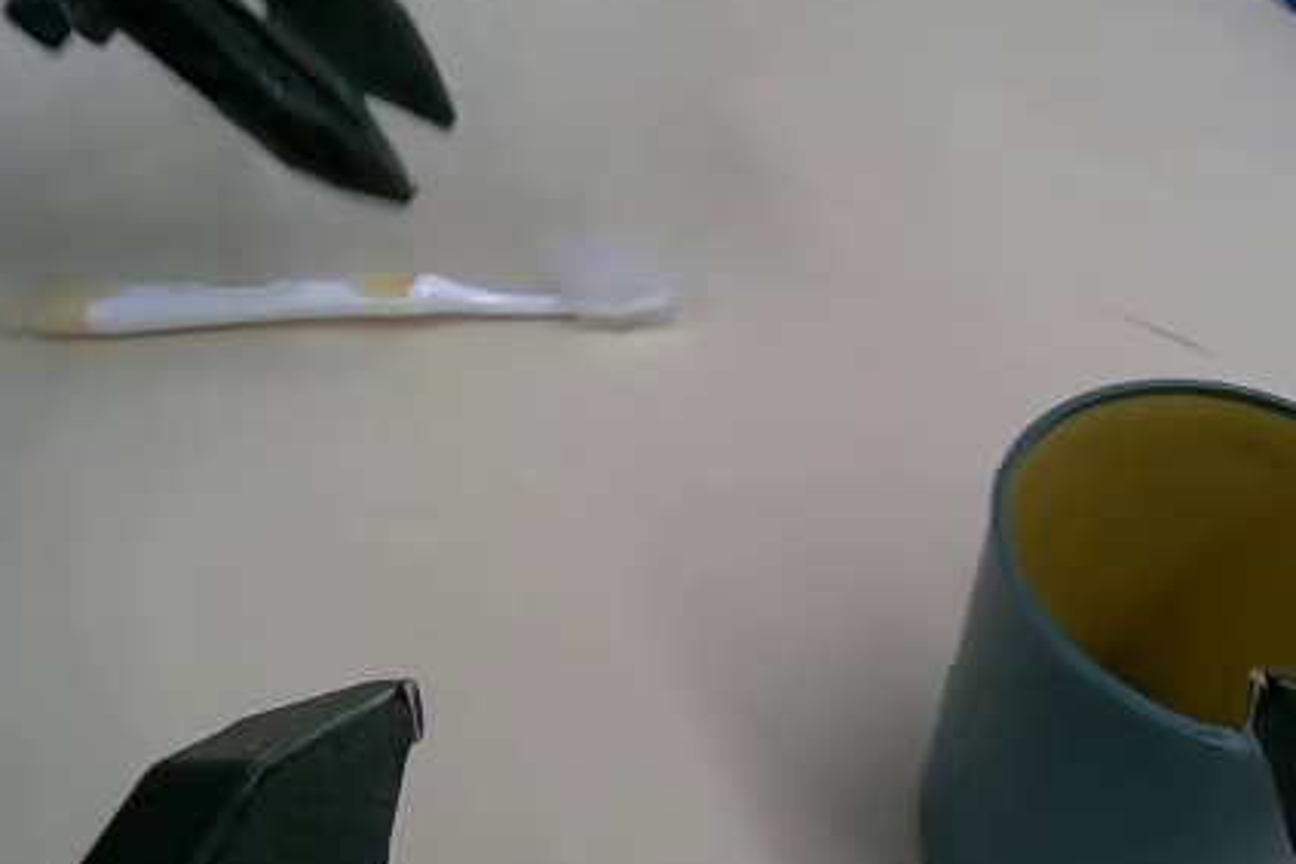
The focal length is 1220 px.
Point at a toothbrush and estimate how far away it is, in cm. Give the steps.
Location: (87, 310)
Edge pixels: (10, 311), (672, 297)
Size in pixels = sqrt((672 - 10)^2 + (311 - 297)^2) = 662 px
True size: about 18.4 cm
Depth = focal length * true size / size in pixels = 1220 * 18.4 / 662 = 33.9 cm
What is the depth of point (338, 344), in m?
0.335
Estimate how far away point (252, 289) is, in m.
0.340
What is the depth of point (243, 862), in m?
0.070
